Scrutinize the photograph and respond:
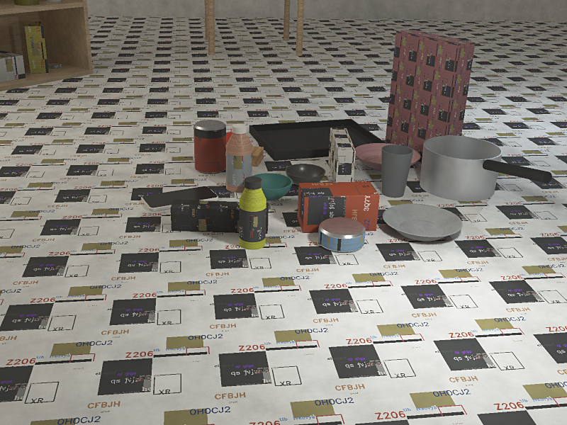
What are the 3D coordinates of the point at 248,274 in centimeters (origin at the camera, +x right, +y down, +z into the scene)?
(-5.8, 10.3, 108.7)

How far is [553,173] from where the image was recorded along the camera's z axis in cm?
157.7

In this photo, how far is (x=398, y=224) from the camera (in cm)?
127.3

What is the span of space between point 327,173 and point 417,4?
2840mm

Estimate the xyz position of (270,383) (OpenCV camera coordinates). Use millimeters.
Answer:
(-17, 219, 834)

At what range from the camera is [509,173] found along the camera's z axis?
4.273ft

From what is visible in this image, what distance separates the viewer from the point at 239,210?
3.964 feet

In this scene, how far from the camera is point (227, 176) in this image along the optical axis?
1409mm

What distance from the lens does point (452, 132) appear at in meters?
1.547

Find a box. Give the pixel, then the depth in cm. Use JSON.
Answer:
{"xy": [427, 88], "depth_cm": 155.1}

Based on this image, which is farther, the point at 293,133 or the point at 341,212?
the point at 293,133

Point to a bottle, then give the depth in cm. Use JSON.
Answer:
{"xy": [252, 214], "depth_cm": 113.9}

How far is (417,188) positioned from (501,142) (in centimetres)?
46.3

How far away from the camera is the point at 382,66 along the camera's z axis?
8.839 feet

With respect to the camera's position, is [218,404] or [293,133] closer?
[218,404]

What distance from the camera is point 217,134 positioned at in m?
1.467

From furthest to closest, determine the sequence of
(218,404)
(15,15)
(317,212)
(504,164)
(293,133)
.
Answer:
(15,15) > (293,133) > (504,164) > (317,212) > (218,404)

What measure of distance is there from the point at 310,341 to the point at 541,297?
39.8 cm

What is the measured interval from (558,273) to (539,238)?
136mm
